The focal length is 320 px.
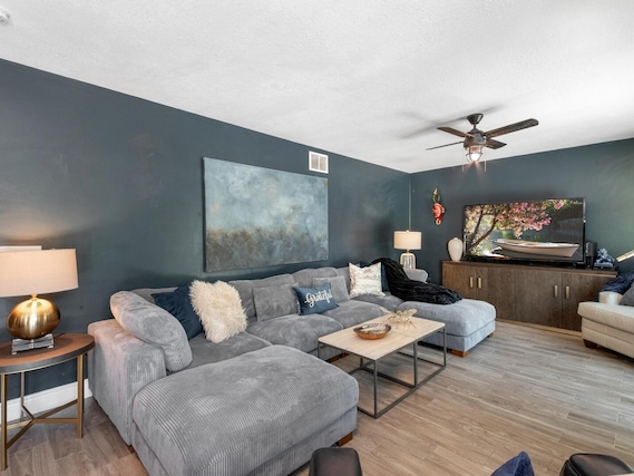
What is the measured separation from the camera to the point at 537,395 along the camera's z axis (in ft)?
8.19

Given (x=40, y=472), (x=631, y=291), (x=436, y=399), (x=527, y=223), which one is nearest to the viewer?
(x=40, y=472)

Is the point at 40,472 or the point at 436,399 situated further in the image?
the point at 436,399

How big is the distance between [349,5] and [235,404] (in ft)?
6.98

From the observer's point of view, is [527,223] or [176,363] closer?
[176,363]

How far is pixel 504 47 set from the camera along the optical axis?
6.52ft

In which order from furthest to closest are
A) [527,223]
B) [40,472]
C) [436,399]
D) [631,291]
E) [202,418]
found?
1. [527,223]
2. [631,291]
3. [436,399]
4. [40,472]
5. [202,418]

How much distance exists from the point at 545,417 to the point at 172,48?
358 cm

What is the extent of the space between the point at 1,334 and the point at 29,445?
0.77m

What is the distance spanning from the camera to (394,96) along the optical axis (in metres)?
2.73

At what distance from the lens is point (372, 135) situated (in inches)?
151

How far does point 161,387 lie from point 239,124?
8.78 ft

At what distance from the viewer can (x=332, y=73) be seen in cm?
235

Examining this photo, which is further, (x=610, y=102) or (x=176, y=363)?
(x=610, y=102)

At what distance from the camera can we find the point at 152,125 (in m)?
2.94

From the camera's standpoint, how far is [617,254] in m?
4.01

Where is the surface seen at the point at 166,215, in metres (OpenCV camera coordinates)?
(-1.41, -0.21, 3.04)

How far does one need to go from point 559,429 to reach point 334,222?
11.0ft

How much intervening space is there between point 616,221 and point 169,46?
17.5 feet

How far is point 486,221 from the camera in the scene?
4.99 m

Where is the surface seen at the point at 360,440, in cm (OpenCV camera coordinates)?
(28, 130, 201)

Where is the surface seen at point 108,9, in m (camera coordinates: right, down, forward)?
(-1.11, -1.22, 1.74)

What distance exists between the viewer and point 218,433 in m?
1.45
